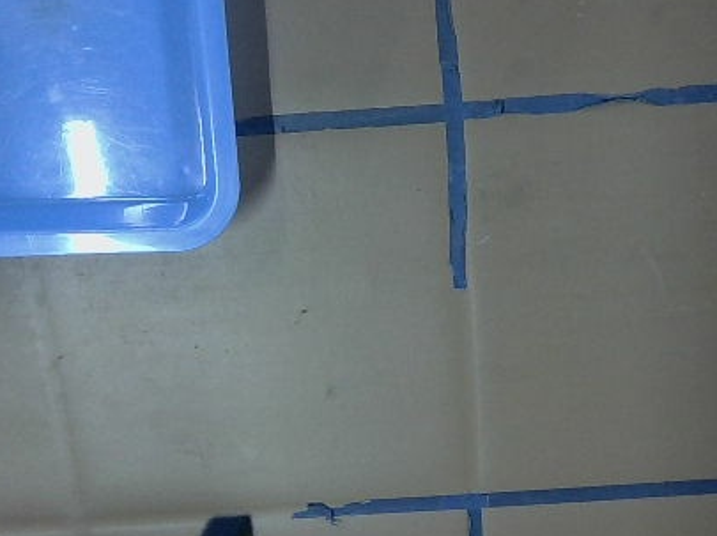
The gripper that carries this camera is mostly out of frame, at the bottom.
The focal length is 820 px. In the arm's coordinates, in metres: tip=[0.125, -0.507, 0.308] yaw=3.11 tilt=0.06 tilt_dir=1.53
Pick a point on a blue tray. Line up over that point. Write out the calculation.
Blue tray: at (52, 117)
Going straight down, the gripper lands at: (461, 240)
Gap right in the picture ~ -0.224 m
Gap up in the picture ~ 0.076 m
Picture right, in the arm's axes = (cos(yaw), sin(yaw)) = (cos(3.11), sin(3.11)) = (-1.000, 0.032)
Picture up, in the arm's axes = (-sin(yaw), cos(yaw)) = (-0.032, -1.000)
Move = gap right * picture right + gap up * picture up = -0.224 * (-1.000, 0.032) + 0.076 * (-0.032, -1.000) = (0.222, -0.083) m
Goal = tip + move = (0.125, -0.507) + (0.222, -0.083) = (0.347, -0.590) m
Length of the move = sqrt(0.222**2 + (-0.083)**2) = 0.237 m
Already lined up (within 0.02 m)? 0.237 >= 0.02, so no
